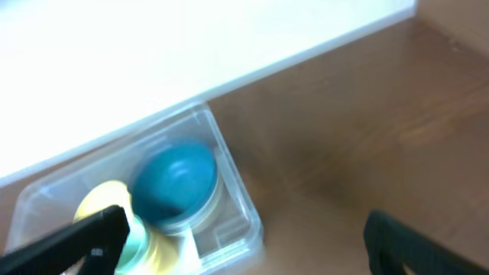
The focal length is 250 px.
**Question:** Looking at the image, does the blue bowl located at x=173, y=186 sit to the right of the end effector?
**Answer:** no

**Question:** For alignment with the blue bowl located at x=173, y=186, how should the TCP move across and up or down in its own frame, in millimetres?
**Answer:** left 140 mm, down 227 mm

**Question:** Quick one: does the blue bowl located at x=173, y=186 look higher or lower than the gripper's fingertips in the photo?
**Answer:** higher

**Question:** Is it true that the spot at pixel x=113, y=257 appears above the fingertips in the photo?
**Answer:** no

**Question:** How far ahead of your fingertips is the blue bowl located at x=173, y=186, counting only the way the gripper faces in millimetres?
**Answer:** 337 mm

